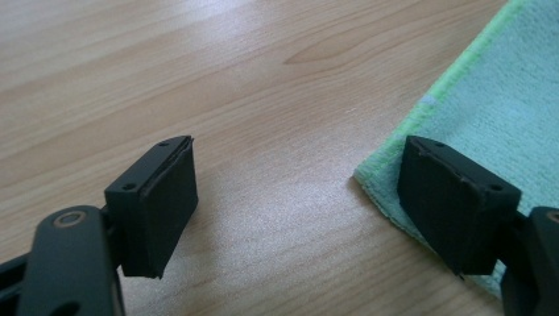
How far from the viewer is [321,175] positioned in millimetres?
110

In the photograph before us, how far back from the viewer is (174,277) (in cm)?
9.5

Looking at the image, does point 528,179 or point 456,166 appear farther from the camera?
point 528,179

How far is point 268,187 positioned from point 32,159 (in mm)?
95

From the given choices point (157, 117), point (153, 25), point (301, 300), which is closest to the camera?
point (301, 300)

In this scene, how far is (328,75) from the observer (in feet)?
0.432

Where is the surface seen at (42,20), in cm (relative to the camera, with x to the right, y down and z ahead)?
(-12.3, -7.2, 14.8)

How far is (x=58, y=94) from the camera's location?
127mm

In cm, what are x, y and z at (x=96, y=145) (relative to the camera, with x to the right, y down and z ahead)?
(-7.5, -0.5, 11.6)

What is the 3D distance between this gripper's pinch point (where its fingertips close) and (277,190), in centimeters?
1.5

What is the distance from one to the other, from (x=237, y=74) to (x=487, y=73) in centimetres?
10.4

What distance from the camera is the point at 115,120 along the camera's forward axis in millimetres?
121

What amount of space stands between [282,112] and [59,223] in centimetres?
8.5

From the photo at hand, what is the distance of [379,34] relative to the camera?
0.469 feet

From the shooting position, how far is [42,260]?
0.171ft

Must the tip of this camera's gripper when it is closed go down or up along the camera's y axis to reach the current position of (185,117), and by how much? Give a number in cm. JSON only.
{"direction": "up", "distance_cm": 1.9}

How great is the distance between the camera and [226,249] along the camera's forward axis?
9.9 cm

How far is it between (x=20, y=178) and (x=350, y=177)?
12.7cm

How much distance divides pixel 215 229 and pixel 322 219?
3.8cm

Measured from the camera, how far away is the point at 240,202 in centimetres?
10.6

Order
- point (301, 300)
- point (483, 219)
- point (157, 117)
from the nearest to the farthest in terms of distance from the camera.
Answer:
point (483, 219)
point (301, 300)
point (157, 117)

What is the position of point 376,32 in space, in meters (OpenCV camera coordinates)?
(0.049, -0.064, 0.144)

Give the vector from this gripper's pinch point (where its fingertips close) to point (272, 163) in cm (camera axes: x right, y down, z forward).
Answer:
(-1.3, 0.0, 0.1)

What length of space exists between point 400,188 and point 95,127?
12.2cm

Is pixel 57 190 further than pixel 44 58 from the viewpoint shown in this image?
No

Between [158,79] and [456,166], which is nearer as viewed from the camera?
[456,166]

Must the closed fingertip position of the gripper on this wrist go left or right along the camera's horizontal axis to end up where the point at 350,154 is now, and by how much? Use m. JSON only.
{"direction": "right", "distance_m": 0.018}
